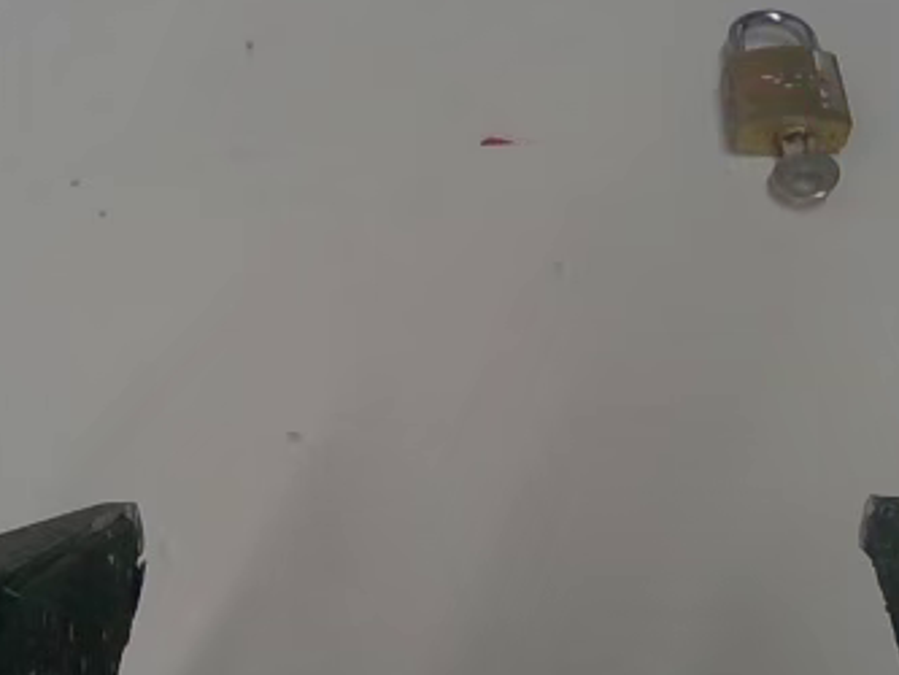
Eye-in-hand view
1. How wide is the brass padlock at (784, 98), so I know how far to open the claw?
Something like 2.4 cm.
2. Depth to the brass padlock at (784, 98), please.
Maybe 20.5 cm.
